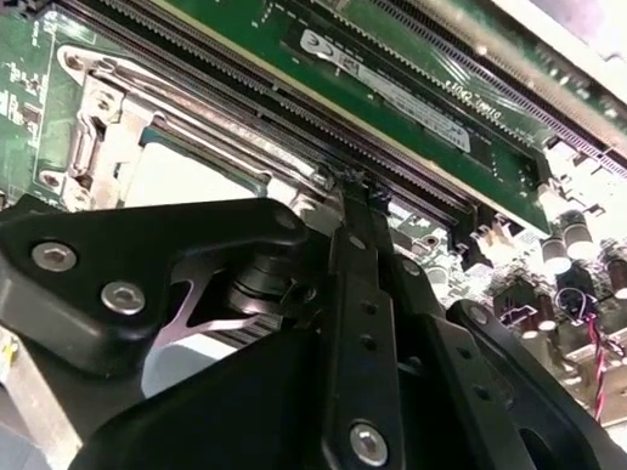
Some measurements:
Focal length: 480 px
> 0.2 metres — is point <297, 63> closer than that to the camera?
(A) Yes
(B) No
(A)
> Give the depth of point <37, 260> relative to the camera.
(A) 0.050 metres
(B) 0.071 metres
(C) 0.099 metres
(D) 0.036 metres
(B)
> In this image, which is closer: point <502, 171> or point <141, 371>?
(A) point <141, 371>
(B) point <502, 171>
(A)
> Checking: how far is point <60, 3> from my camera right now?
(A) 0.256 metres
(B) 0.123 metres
(B)
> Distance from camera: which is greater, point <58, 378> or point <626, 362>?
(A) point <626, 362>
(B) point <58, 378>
(A)
